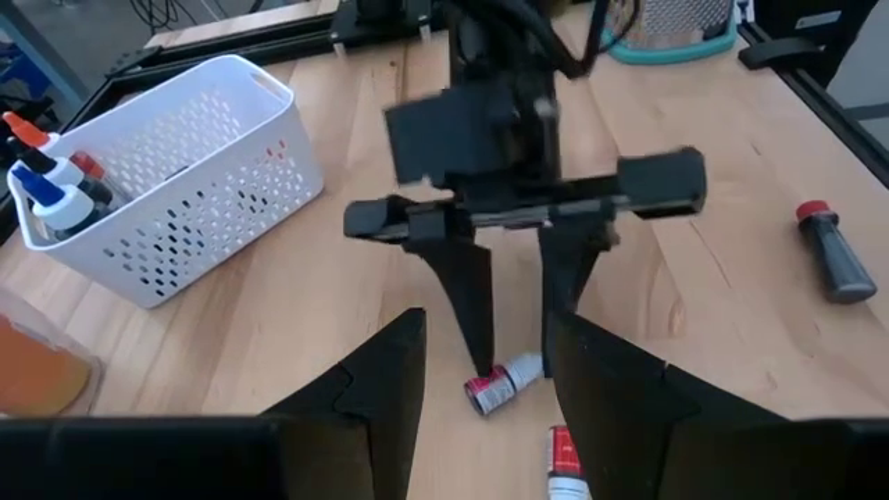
Q1. How far ahead of your fingertips is the small vial located at column 492, row 389, counting only the way the gripper faces, in centimetres? Return JSON.
A1. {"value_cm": 10.3}

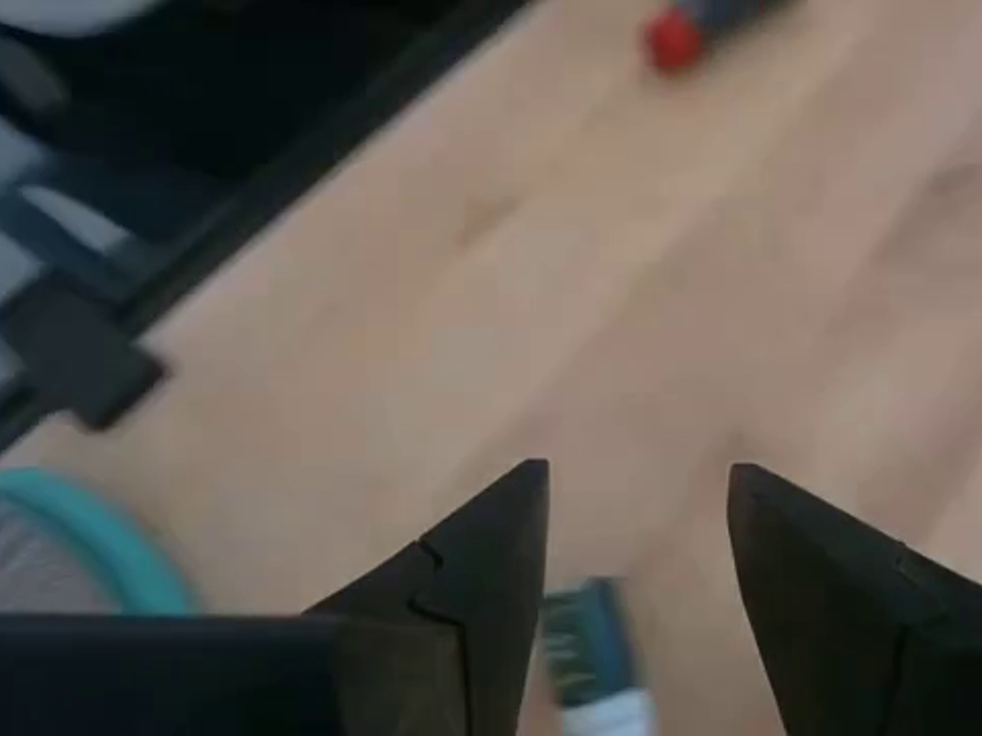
Q2. How far ahead of your fingertips is the red-capped dark tube, counting only the way the gripper faces, in centimetres? Return JSON.
A2. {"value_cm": 13.5}

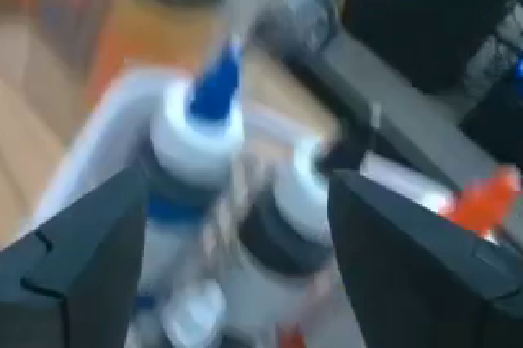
Q3. How far ahead of your fingertips is the white cap located at column 193, row 311, counting only the way the gripper faces, in centimetres? Return JSON.
A3. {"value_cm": 4.9}

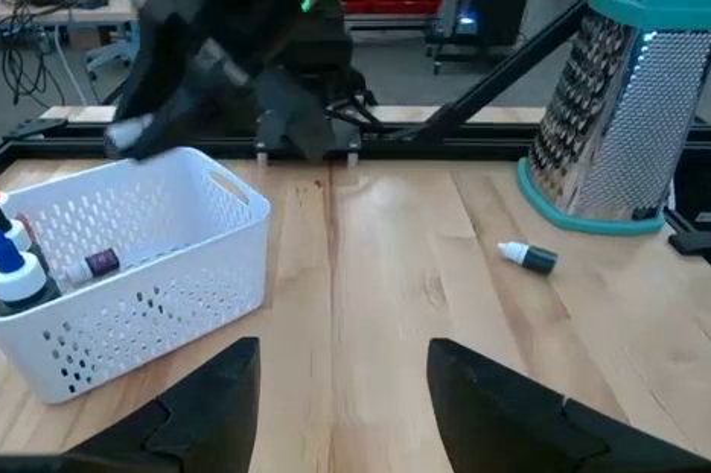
Q4. How far ahead of your fingertips is the blue-capped bottle located at column 22, row 286, counting only the way the gripper faces, in centimetres? Return JSON.
A4. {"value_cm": 15.1}

